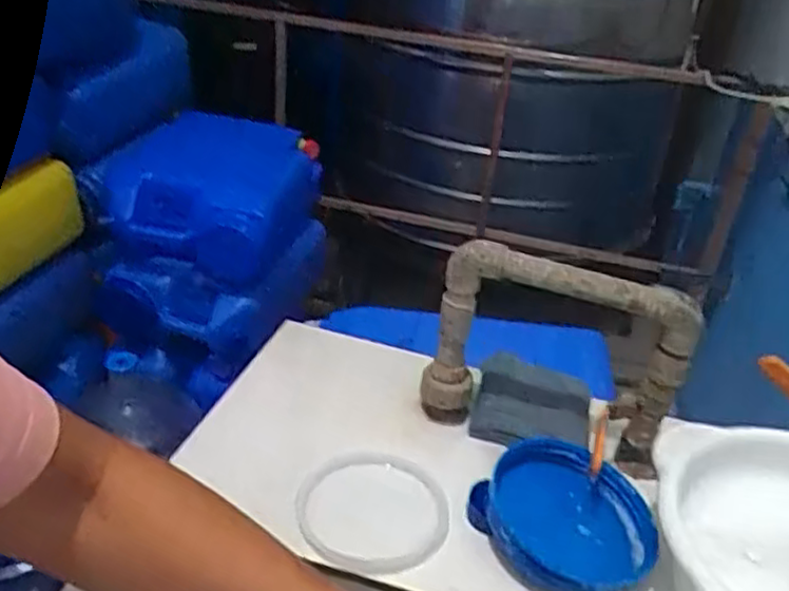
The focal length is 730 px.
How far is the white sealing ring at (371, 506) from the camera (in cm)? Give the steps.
Edge pixels: (295, 513), (449, 513)
Actual size ~ 11.4 cm
Size in the image = 449 - 295 = 154 px
Depth = focal length * actual size / size in the image = 730 * 11.4 / 154 = 54.0 cm
